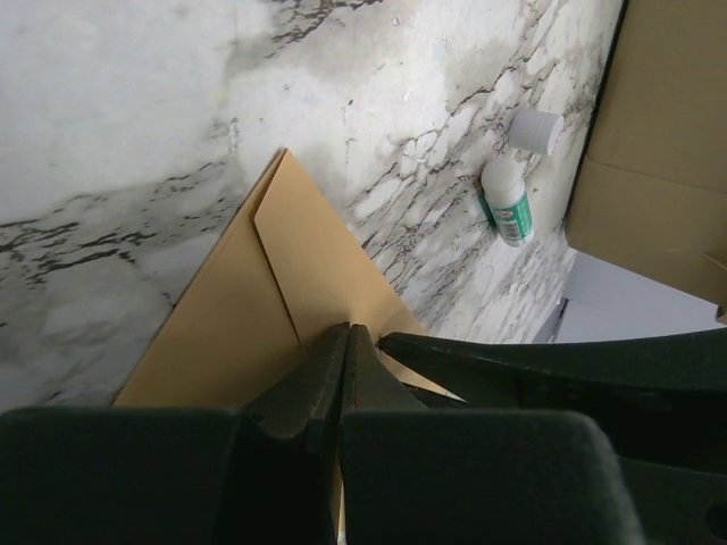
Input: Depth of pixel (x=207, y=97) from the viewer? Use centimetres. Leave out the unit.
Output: 8.1
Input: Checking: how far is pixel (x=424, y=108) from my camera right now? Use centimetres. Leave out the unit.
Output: 14.5
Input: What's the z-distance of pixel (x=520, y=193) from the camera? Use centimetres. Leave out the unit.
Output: 20.8
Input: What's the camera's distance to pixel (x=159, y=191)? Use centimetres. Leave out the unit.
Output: 8.0
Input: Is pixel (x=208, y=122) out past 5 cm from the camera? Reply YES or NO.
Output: YES
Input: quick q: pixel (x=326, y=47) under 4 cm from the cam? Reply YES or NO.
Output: NO
